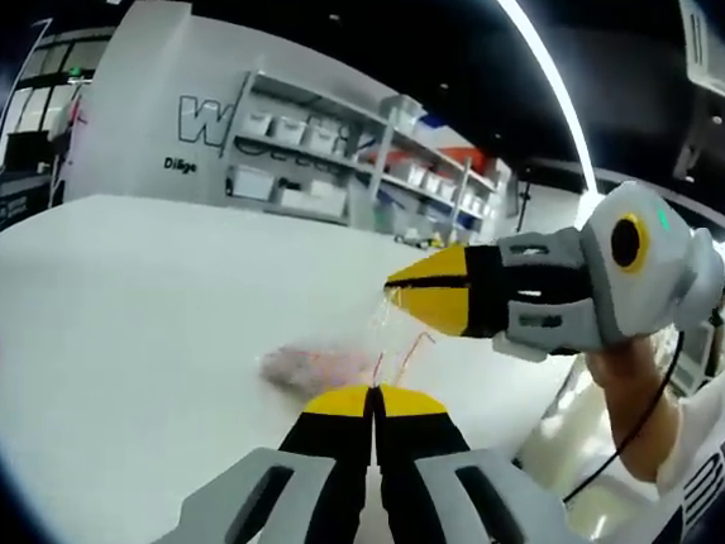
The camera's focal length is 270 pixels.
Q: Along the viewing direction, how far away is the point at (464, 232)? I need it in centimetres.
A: 397.4 centimetres, roughly.
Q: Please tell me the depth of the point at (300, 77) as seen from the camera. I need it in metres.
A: 2.408 metres or so.
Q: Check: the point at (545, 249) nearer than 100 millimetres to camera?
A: nope
